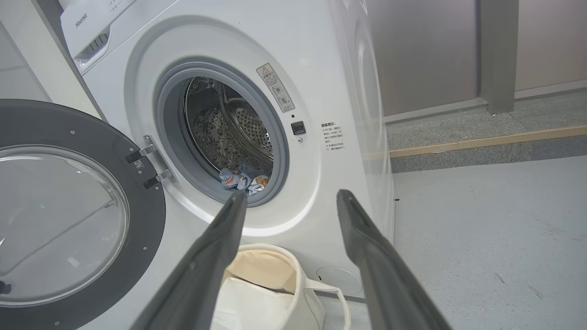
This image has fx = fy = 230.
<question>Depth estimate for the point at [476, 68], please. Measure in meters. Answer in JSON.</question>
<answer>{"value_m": 1.002}</answer>
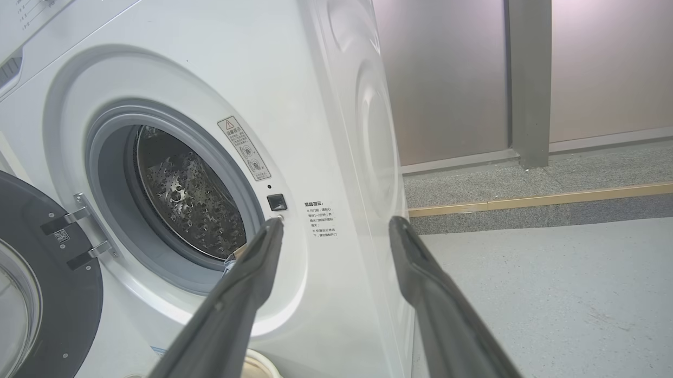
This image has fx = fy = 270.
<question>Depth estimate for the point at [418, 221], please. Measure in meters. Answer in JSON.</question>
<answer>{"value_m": 0.969}</answer>
